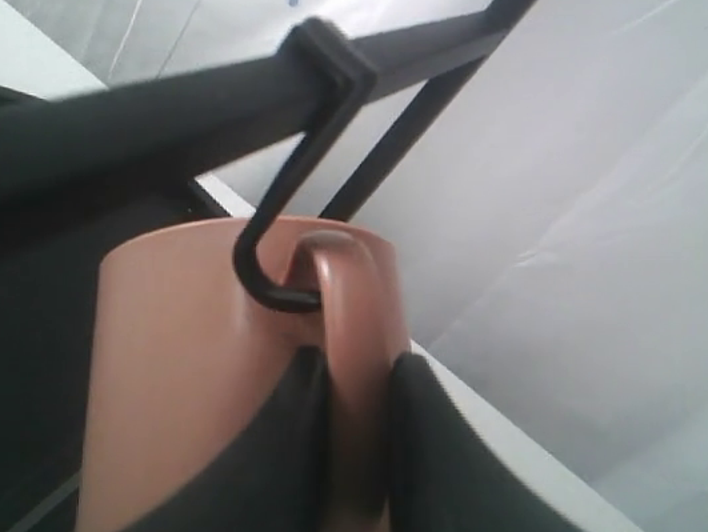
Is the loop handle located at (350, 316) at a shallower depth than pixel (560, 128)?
Yes
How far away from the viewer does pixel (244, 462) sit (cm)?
7.9 cm.
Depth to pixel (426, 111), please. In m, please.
Estimated at 0.239 m.
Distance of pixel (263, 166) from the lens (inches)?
Its depth is about 26.6 in.
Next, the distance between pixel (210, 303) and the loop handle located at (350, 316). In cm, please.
It comes to 3.1 cm.
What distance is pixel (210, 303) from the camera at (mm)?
It's about 127 mm away.
